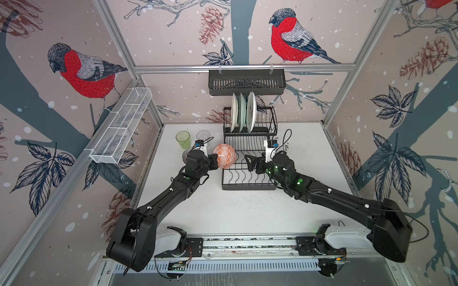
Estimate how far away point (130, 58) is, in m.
0.892
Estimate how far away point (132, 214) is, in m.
0.435
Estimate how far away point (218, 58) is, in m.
0.943
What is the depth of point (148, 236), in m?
0.413
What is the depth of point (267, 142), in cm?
69.3
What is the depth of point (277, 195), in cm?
90.1
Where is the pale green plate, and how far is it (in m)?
(242, 106), 0.779 m
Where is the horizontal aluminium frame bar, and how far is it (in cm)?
(138, 68), 94.4 cm
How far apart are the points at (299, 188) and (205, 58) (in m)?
0.789
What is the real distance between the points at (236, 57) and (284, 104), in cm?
44.6
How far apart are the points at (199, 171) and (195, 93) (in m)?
0.603
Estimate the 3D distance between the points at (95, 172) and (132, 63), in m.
0.570
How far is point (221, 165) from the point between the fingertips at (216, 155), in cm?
6.0
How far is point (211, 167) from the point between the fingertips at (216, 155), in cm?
10.5
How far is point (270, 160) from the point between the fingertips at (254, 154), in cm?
10.6
